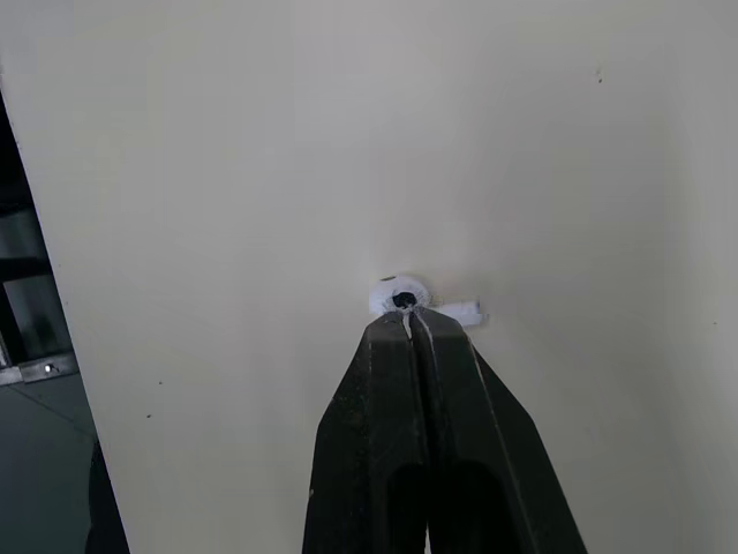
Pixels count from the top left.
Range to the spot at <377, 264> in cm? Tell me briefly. Depth: 13.5 cm.
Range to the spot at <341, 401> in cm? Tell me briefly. Depth: 6.7 cm.
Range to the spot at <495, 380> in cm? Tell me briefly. Depth: 7.0 cm.
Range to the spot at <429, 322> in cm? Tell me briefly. Depth: 8.3 cm.
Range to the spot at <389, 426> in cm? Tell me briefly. Depth: 6.2 cm.
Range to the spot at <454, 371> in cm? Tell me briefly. Depth: 7.0 cm.
